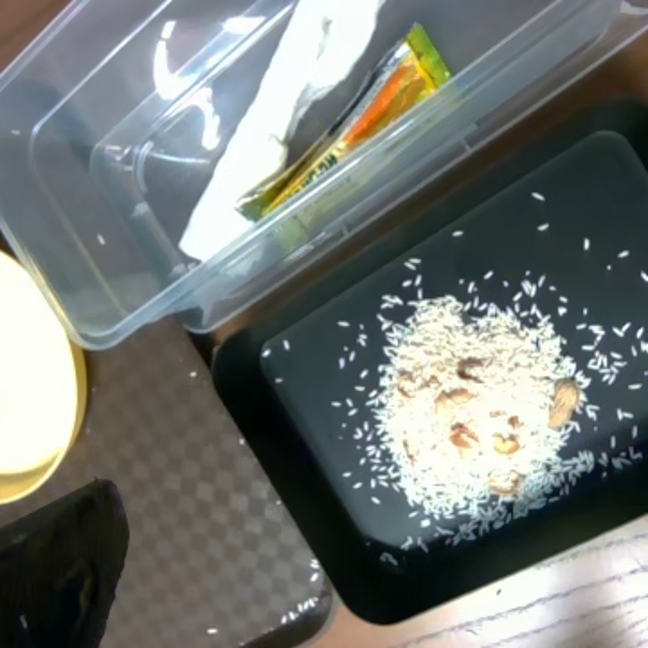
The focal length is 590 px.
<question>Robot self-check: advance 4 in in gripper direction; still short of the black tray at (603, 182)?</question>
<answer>yes</answer>
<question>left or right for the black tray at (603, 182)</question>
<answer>right</answer>
